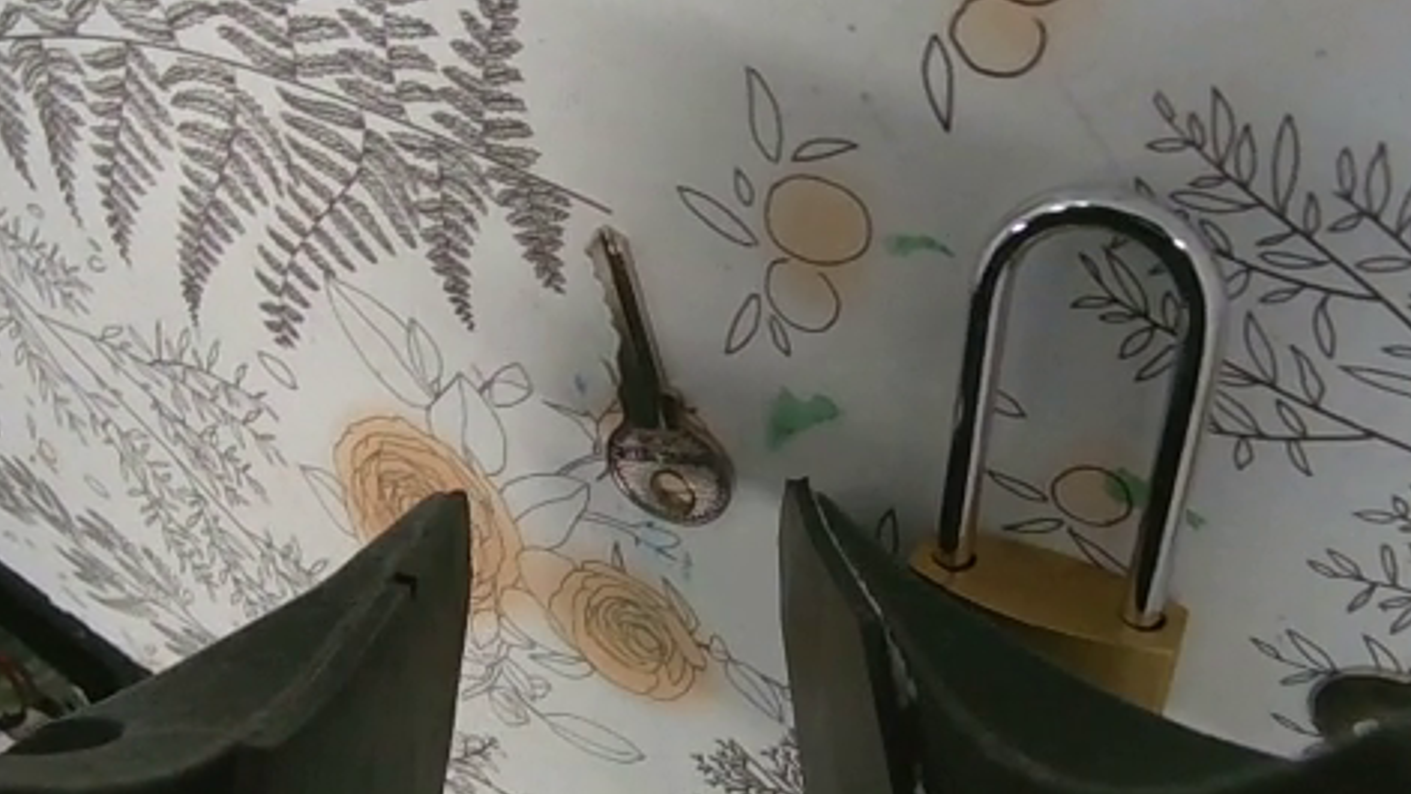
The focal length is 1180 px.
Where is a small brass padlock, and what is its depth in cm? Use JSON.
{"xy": [1109, 627], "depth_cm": 12.6}
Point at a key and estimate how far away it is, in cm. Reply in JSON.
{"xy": [672, 468], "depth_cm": 16.3}
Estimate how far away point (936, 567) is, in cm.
13.6
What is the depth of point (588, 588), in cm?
18.6
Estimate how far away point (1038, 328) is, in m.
0.123
